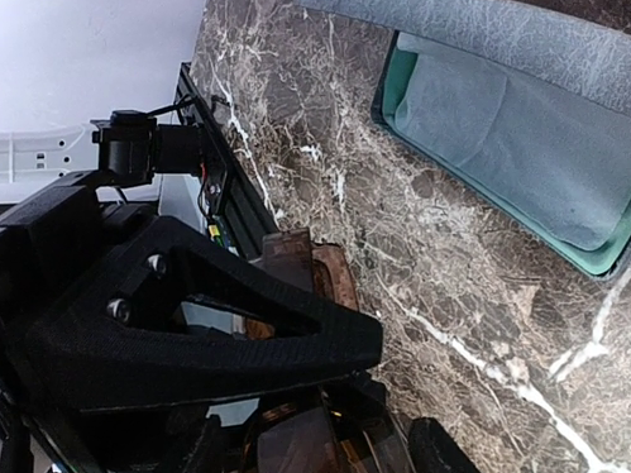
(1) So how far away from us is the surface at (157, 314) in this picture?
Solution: Roughly 0.111 m
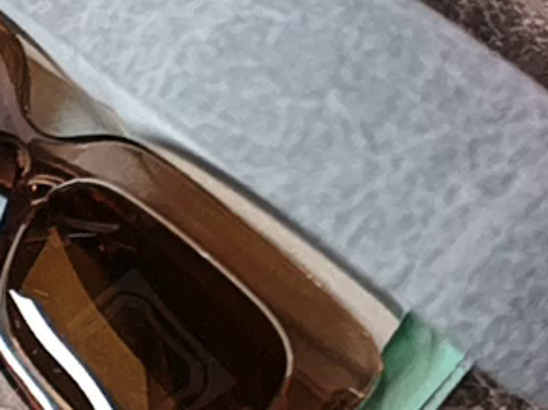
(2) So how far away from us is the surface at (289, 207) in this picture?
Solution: Roughly 0.041 m
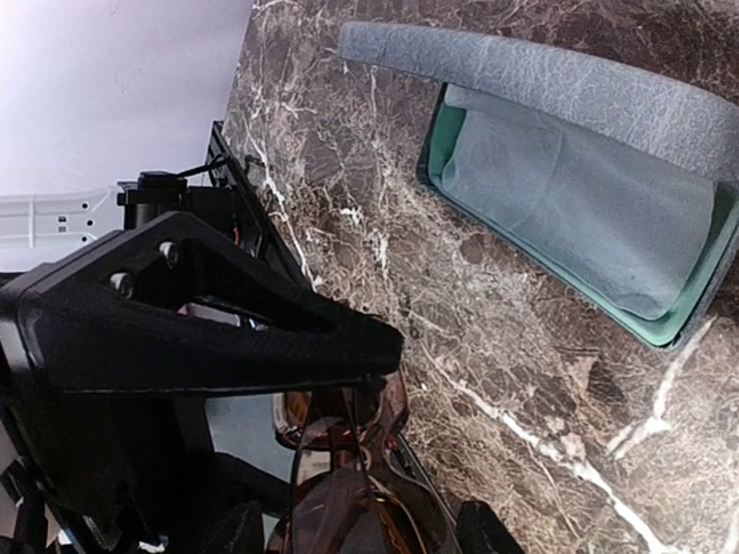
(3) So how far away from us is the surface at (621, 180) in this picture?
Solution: Roughly 0.160 m
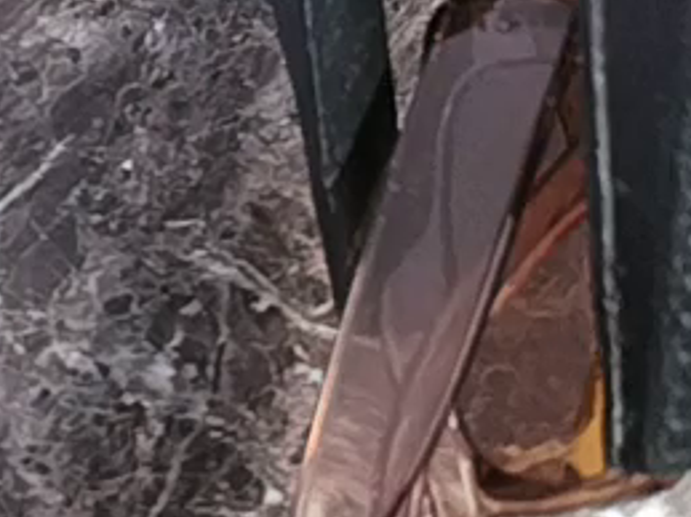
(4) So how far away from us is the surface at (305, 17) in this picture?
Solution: Roughly 0.108 m
